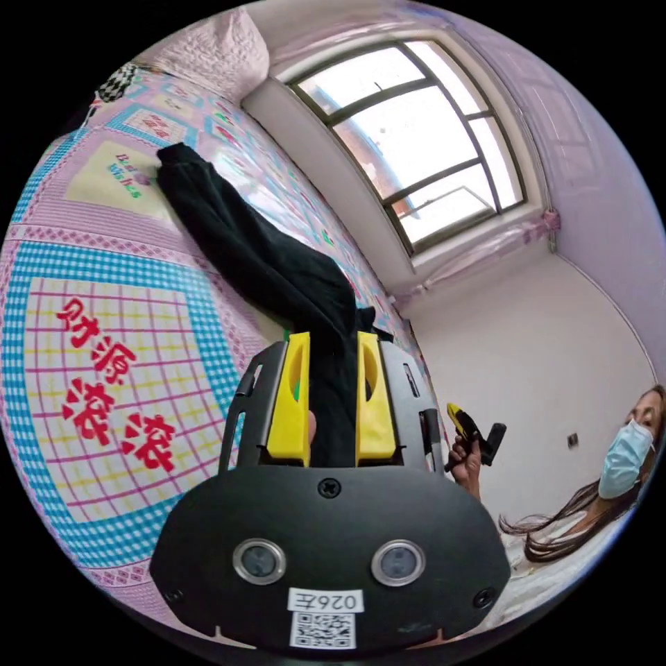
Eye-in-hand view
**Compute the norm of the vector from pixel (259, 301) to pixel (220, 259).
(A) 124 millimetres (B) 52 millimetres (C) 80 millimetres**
(C)

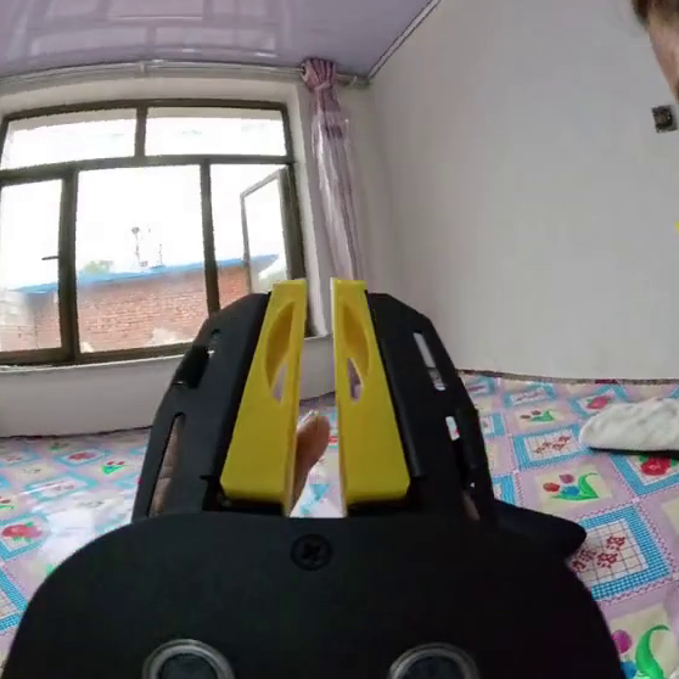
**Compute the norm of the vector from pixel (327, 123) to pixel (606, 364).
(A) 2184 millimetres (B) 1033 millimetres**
(A)

